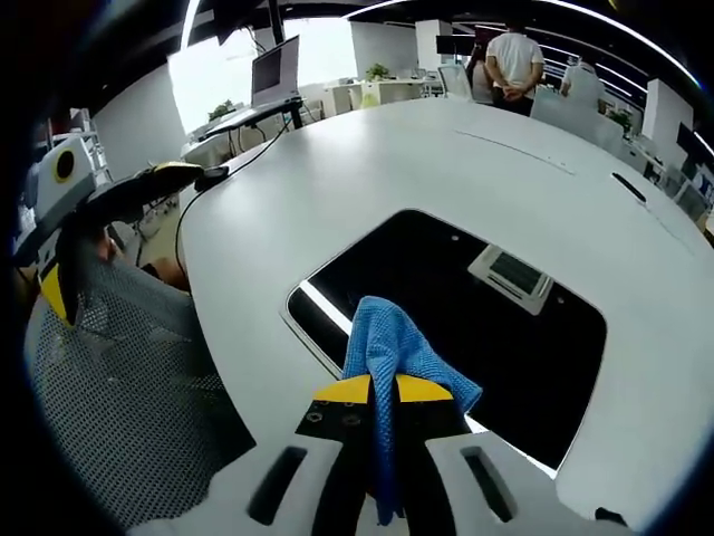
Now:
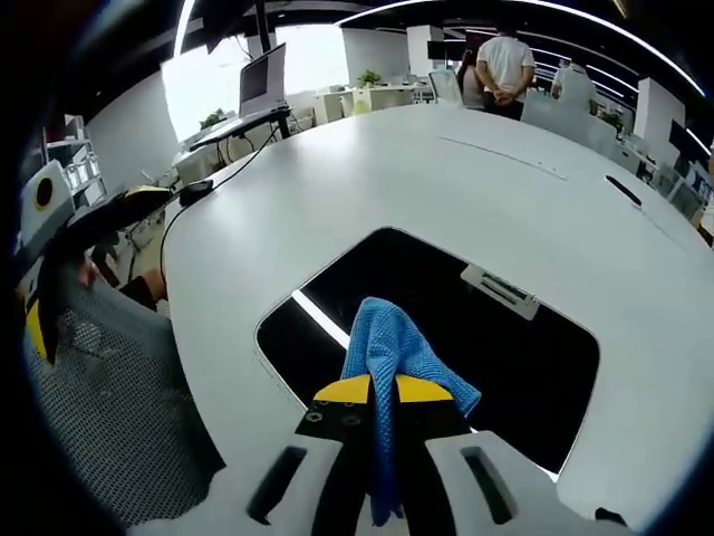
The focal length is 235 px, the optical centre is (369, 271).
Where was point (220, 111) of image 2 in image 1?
[229, 102]
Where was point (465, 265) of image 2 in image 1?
[482, 248]
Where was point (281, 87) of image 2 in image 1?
[295, 78]
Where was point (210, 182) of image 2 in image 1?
[225, 168]
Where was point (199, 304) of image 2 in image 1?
[217, 284]
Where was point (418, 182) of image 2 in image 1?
[432, 172]
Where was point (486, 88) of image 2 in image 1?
[496, 84]
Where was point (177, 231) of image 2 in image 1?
[191, 217]
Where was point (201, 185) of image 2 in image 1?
[216, 171]
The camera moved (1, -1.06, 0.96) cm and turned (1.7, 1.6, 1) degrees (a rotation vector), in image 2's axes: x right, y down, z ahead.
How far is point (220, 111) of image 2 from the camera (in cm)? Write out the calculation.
In image 1: (229, 102)
Lens distortion: too large to triangulate
Depth by eye ≈ 187.2 cm
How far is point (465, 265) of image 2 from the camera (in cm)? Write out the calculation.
In image 1: (482, 248)
Lens distortion: too large to triangulate
Depth by eye ≈ 17.8 cm
